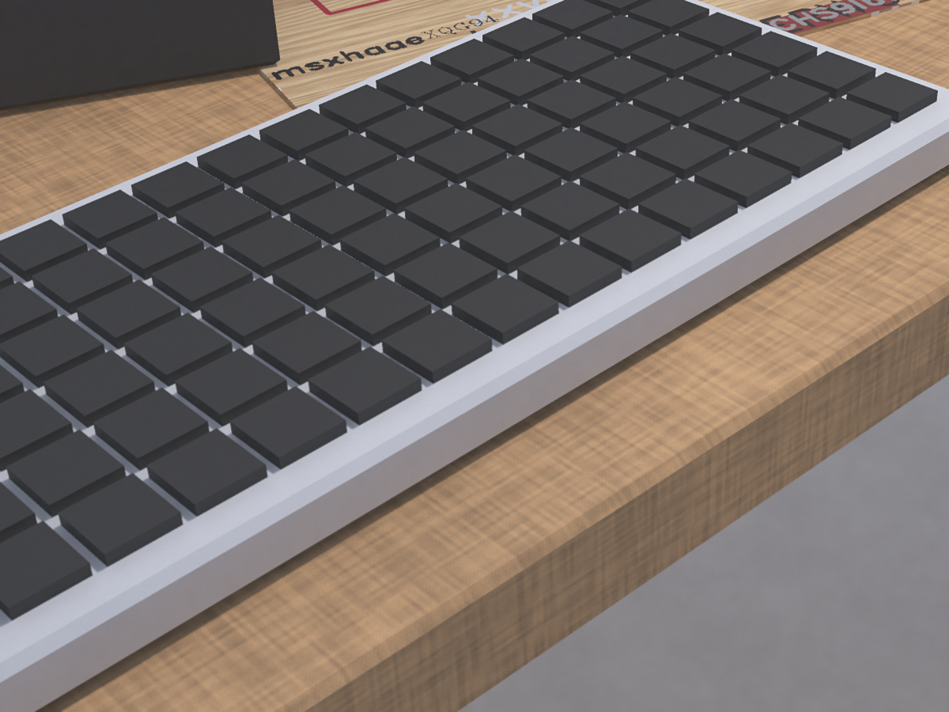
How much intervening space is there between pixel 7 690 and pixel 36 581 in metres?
0.020

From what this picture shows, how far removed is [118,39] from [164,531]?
0.710 ft

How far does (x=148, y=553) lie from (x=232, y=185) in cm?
13.2

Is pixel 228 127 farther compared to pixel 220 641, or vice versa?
pixel 228 127

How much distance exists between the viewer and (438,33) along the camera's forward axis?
50.8cm

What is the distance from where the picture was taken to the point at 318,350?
0.344 m

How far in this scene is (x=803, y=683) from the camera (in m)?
1.183

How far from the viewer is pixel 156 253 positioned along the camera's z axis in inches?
14.89

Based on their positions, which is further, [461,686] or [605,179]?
[605,179]

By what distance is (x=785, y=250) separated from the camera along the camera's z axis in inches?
15.27

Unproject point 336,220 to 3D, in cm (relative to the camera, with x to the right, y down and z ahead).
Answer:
(-3.2, -3.1, 38.6)

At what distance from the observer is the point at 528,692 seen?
1.189 metres

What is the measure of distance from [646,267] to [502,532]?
77 millimetres

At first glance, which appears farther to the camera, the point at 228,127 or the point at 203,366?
the point at 228,127

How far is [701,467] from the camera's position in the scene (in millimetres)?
344

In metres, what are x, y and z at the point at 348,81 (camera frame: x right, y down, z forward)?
(-0.036, -0.079, 0.485)

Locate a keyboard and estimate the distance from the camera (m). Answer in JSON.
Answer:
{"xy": [394, 293], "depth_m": 0.360}

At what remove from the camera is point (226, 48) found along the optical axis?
0.487 metres
